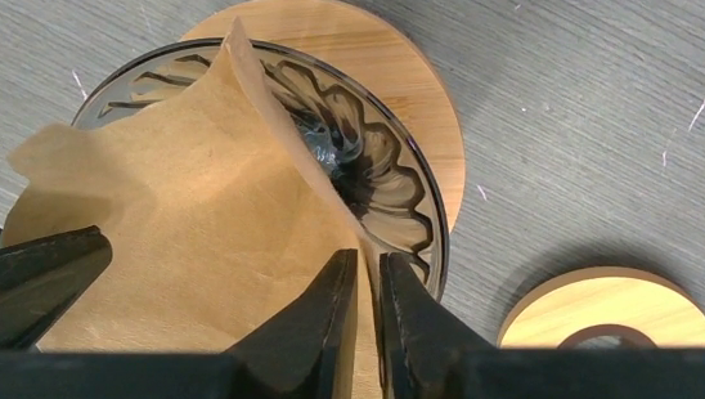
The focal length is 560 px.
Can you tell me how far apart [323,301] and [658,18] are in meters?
0.238

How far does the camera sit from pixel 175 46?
132mm

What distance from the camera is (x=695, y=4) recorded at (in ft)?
0.824

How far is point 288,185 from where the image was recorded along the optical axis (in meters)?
0.142

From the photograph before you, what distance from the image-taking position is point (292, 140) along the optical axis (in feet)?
0.422

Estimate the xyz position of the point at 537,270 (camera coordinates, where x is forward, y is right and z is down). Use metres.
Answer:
(0.319, 0.108, 0.041)

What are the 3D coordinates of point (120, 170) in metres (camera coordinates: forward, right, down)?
(0.134, -0.055, -0.007)

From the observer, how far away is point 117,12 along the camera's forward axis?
0.302 metres

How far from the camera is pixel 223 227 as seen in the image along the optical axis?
0.146 m

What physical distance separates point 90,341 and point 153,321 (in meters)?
0.017

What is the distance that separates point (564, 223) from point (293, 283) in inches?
8.03

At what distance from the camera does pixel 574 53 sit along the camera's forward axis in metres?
0.269

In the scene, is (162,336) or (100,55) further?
(100,55)

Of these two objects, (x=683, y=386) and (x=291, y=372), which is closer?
(x=683, y=386)

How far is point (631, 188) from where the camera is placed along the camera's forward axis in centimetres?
29.0

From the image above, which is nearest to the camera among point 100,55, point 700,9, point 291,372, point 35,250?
point 291,372

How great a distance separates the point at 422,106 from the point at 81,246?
0.361 ft

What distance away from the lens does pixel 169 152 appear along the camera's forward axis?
0.132 m

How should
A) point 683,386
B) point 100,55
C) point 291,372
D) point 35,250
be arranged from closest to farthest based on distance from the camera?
1. point 683,386
2. point 291,372
3. point 35,250
4. point 100,55

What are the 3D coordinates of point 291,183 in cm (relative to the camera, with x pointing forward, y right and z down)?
(14.2, -1.5, -0.4)

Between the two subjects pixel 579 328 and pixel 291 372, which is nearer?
pixel 291 372

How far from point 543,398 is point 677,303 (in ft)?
0.990

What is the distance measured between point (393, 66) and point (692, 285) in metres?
0.237
